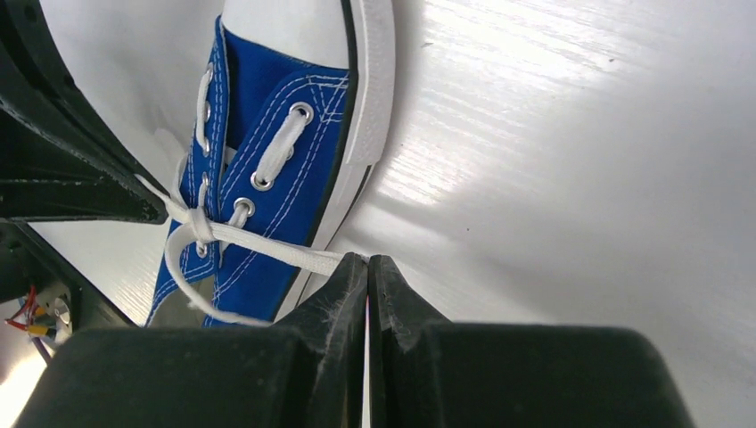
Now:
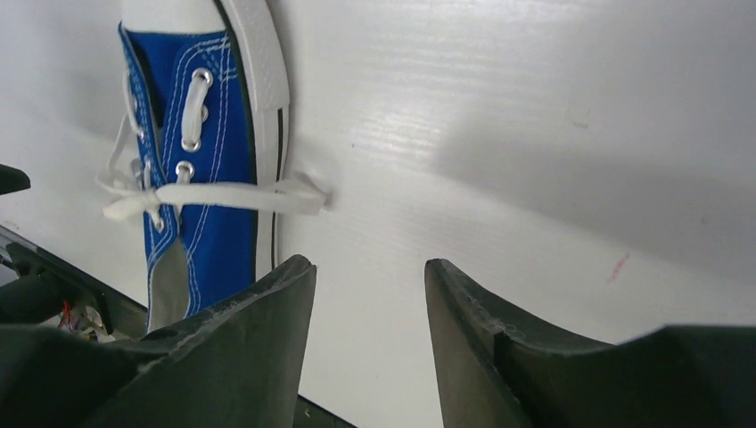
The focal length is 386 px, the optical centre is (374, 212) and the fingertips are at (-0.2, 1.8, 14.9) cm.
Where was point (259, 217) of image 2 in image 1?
[300, 274]
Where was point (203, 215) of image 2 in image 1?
[248, 259]
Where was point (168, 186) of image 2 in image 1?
[223, 225]
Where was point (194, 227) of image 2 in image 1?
[234, 267]
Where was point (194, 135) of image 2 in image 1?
[270, 174]
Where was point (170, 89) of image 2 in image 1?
[258, 115]
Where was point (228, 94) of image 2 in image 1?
[323, 137]
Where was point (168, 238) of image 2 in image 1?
[208, 269]
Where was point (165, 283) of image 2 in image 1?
[169, 312]
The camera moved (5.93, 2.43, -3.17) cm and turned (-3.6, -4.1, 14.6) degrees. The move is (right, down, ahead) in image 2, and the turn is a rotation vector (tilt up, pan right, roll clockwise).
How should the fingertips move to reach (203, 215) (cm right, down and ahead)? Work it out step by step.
In image 1: (248, 259)
Lens distortion: small
Corrected for the turn = (248, 259) rotated by (3.6, 4.1, -14.6) degrees = (291, 260)
Parallax in x = 291 - 203 = 88 px
Pixels from centre = 291 - 374 = -83 px
Depth = (focal length * move right - pixels from centre * move ahead) / parallax = (386 * 5.93 - (-83) * (-3.17)) / 88 = (2288.98 - 263.11) / 88 = 2025.87 / 88 = 23.0 cm
Right of the camera = (x - centre x) * depth / focal length = (203 - 374) * 23.0 / 386 = -10.2 cm
Down from the camera = (y - centre y) * depth / focal length = (215 - 212) * 23.0 / 386 = 0.2 cm
Offset = (right, down, depth) - fingertips = (-10.2, 0.2, 23.0) - (-0.2, 1.8, 14.9) = (-10.0, -1.6, 8.1) cm
Is that point where the fingertips would close? no
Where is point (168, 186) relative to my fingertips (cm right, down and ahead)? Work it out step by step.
In image 1: (223, 225)
Lens distortion: small
Corrected for the turn = (223, 225) rotated by (3.6, 4.1, -14.6) degrees = (259, 234)
Parallax in x = 259 - 168 = 91 px
Pixels from centre = 259 - 374 = -115 px
Depth = (focal length * move right - pixels from centre * move ahead) / parallax = (386 * 5.93 - (-115) * (-3.17)) / 91 = (2288.98 - 364.55) / 91 = 1924.43 / 91 = 21.1 cm
Right of the camera = (x - centre x) * depth / focal length = (168 - 374) * 21.1 / 386 = -11.3 cm
Down from the camera = (y - centre y) * depth / focal length = (186 - 212) * 21.1 / 386 = -1.4 cm
Offset = (right, down, depth) - fingertips = (-11.3, -1.4, 21.1) - (-0.2, 1.8, 14.9) = (-11.1, -3.2, 6.2) cm
Is that point where the fingertips would close? no
